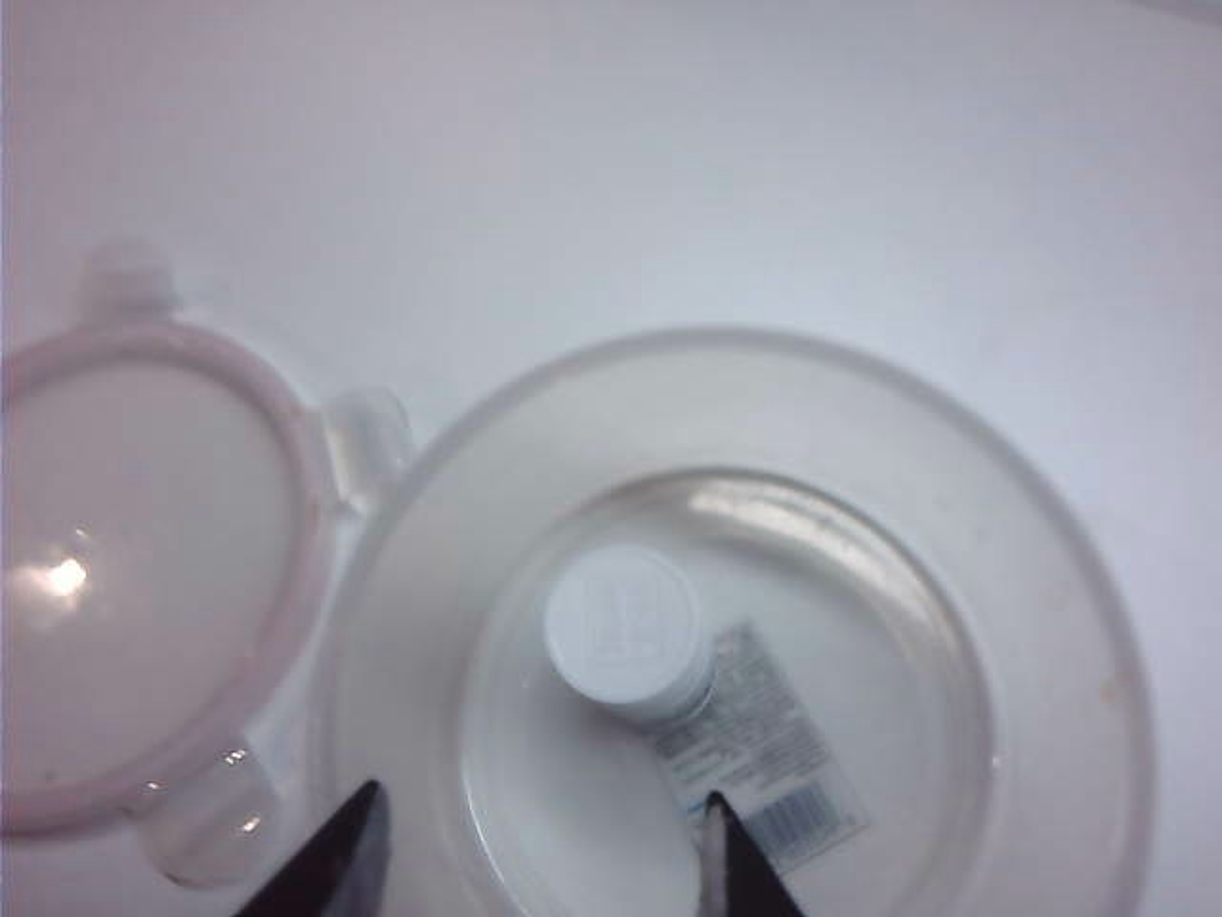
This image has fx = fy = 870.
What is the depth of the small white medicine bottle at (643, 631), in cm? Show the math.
Real span ≈ 3.1 cm
Endpoints: (556, 670), (699, 607)
Apparent span = √((699 − 556)² + (670 − 607)²) = 156 px
Distance = focal length × real span / apparent span = 870 × 3.1 / 156 = 17.3 cm
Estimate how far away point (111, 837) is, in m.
0.23
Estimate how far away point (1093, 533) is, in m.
0.23
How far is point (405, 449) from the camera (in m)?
0.27
